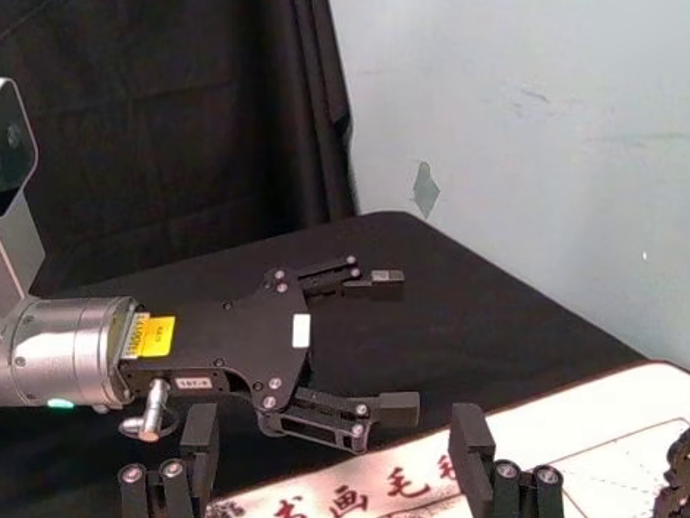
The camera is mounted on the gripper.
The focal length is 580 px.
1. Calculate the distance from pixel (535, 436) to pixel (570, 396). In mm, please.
approx. 49 mm
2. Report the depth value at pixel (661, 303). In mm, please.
approx. 440 mm
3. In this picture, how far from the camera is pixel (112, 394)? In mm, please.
approx. 289 mm
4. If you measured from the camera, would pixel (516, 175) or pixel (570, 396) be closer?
pixel (570, 396)
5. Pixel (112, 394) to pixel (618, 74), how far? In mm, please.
approx. 396 mm
